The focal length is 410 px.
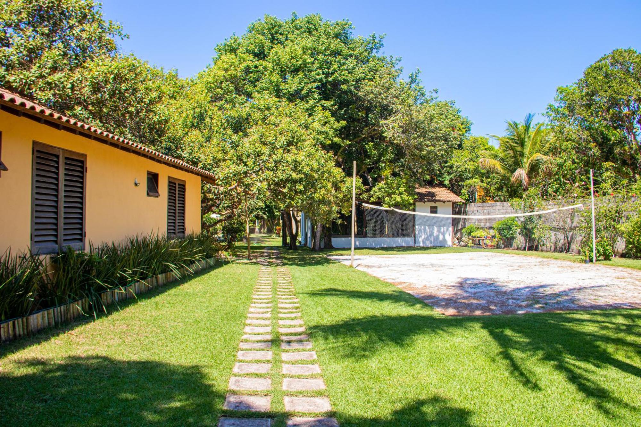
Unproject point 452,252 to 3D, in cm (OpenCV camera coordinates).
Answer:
(660, 196, 2073)

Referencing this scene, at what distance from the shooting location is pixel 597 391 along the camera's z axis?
356 cm

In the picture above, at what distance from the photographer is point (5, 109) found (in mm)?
4988

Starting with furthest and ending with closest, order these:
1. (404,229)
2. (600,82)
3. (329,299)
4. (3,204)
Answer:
(404,229)
(600,82)
(329,299)
(3,204)

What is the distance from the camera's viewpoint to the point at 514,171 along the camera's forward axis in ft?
83.1

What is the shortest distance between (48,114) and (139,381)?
3860mm

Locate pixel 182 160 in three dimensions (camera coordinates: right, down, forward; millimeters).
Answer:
(-4835, -1869, 14523)

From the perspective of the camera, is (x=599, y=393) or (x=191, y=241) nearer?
(x=599, y=393)

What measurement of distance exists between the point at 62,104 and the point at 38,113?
30.7 feet

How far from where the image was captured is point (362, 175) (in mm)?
24297

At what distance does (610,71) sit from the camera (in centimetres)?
1783

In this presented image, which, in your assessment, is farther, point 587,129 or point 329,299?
point 587,129

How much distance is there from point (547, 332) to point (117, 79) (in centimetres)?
1343

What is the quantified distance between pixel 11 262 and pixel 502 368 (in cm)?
583

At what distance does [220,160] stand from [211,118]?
4685 millimetres

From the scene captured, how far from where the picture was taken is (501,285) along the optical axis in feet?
31.0

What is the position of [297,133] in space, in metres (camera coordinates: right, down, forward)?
(-0.78, -2.73, 14.05)

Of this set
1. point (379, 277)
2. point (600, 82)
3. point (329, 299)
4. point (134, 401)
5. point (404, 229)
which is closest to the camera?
point (134, 401)

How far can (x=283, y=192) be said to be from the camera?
13.4 meters

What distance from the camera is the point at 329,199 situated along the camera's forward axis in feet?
56.4

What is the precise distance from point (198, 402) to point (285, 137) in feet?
37.0

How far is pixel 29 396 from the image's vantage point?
3105 millimetres

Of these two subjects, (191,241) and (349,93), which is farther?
(349,93)
